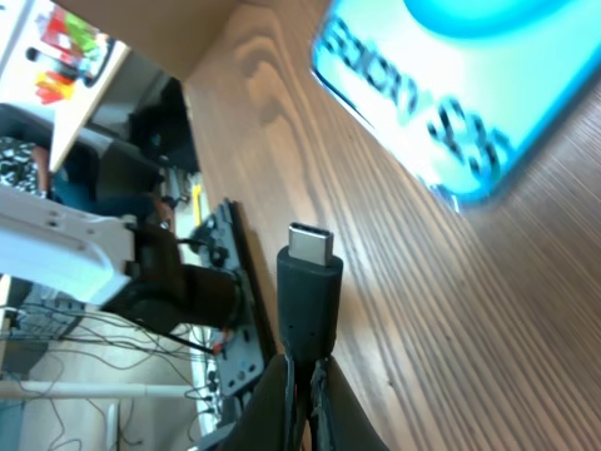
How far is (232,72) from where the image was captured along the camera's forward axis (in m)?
0.675

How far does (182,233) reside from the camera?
7.561 feet

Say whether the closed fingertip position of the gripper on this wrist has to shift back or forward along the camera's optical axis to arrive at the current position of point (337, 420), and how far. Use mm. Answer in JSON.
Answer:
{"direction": "back", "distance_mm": 32}

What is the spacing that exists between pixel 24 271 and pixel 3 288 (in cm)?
171.5

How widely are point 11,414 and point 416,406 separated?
299.9cm

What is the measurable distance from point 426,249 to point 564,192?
0.349ft

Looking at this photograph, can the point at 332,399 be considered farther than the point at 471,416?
No

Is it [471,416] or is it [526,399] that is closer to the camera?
[526,399]

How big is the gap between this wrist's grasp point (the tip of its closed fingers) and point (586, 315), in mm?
230

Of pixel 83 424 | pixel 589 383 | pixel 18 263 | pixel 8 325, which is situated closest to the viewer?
pixel 589 383

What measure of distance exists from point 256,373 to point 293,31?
18.00 inches

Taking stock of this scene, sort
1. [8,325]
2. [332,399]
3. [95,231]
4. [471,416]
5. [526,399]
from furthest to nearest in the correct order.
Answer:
[8,325]
[95,231]
[471,416]
[526,399]
[332,399]

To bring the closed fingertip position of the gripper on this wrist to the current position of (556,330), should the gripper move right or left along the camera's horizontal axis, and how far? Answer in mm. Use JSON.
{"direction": "right", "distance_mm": 161}

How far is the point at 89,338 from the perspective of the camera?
2.355 metres

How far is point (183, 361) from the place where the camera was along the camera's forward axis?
1.818 meters

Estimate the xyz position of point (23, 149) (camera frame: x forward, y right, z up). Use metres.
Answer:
(2.210, -1.508, 0.412)

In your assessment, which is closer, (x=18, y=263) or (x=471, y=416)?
(x=471, y=416)

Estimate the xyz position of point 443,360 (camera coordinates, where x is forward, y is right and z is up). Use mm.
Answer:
(299, 106, -100)

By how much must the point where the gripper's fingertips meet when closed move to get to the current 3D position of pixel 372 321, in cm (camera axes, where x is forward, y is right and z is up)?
(25.6, 6.1, -4.8)

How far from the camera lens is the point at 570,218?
0.869ft

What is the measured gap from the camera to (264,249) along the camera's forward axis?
0.483 meters

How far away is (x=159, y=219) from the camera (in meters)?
2.428

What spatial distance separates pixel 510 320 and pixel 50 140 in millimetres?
2574

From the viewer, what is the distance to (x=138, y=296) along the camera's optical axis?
1.144 feet

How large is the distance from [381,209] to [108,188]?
2.237m

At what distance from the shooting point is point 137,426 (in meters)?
1.969

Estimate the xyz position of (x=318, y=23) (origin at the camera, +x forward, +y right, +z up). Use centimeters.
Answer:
(53.4, 2.4, 26.7)
